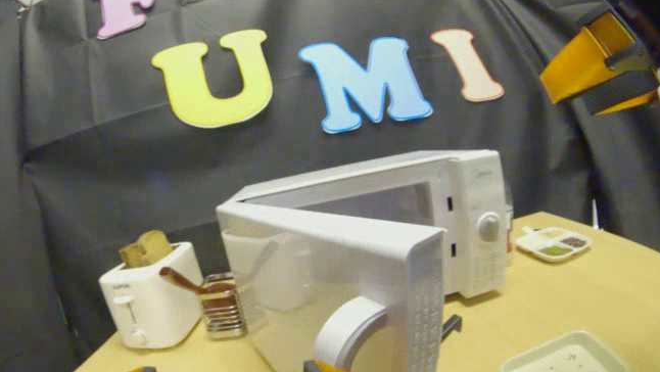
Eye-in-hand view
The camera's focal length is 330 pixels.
What's the z-distance of point (19, 142) from the camera? (in m) Digits only. Answer: 0.656
Compared with point (490, 271), is point (64, 152) closer to the camera? Answer: No
What's the range from the camera to point (303, 149)? (in m) Digits only. Answer: 0.914
I need the actual distance from point (490, 271) to point (176, 24), not the on-screen one. (in m) Digits only. Answer: 1.130
Along the viewing direction, how far away is point (176, 24)? (in m) Digits only. Answer: 0.872
Find the distance between point (249, 175) and the camera. (in m) Digits only. Answer: 0.874
point (234, 57) further than 0.59 m from cam Answer: Yes
Calculate the distance from point (19, 142) to point (64, 152). (in m) Digits only. Answer: 0.177
